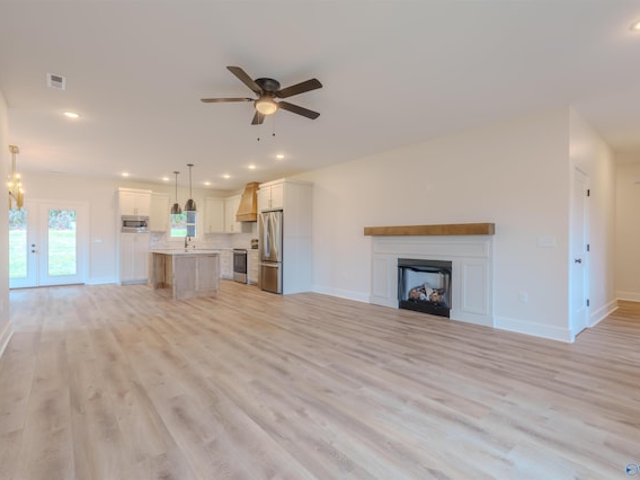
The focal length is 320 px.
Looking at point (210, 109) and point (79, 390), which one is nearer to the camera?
point (79, 390)

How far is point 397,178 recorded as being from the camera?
565 centimetres

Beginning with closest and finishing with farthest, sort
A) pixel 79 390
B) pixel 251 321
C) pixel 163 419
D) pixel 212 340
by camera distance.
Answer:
pixel 163 419 < pixel 79 390 < pixel 212 340 < pixel 251 321

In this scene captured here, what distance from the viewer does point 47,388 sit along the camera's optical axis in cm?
248

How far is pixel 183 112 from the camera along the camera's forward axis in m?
3.92

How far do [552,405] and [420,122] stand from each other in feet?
11.3

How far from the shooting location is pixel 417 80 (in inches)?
126

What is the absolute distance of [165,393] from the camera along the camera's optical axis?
2.41m

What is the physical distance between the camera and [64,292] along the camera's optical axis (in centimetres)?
686

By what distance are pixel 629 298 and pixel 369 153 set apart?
5791 mm

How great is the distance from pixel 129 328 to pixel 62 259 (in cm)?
539

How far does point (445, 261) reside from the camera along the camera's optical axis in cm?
491

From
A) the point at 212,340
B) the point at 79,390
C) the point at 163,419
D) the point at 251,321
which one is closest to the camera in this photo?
the point at 163,419

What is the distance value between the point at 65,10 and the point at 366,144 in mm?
4105

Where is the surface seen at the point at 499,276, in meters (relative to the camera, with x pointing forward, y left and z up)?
(4.36, -2.39, -0.49)

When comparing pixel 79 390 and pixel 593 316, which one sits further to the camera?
pixel 593 316

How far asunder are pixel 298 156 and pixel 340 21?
376cm

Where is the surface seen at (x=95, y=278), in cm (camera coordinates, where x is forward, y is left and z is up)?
(815, 583, -101)

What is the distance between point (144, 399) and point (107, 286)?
670 cm

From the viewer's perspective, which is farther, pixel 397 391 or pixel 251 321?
pixel 251 321

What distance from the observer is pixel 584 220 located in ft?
14.5

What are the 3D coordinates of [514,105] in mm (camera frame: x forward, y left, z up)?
(3818, -2265, 1572)

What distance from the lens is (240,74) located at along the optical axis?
8.64 ft
